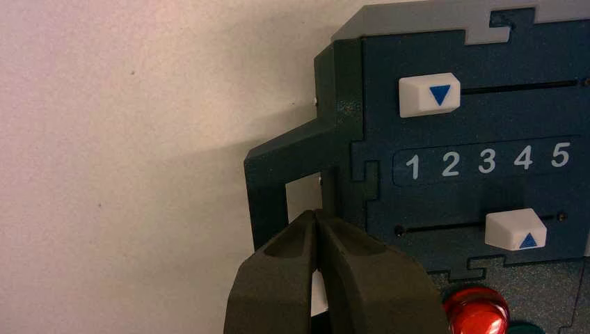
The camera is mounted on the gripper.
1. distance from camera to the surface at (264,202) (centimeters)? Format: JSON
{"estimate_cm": 11.7}
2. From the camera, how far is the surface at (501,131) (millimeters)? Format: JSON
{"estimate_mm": 110}
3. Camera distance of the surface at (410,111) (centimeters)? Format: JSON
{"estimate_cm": 10.3}
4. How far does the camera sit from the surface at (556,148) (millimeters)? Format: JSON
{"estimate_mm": 113}
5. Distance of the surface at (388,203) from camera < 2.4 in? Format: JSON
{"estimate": false}
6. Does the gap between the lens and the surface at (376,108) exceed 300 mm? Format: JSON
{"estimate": false}
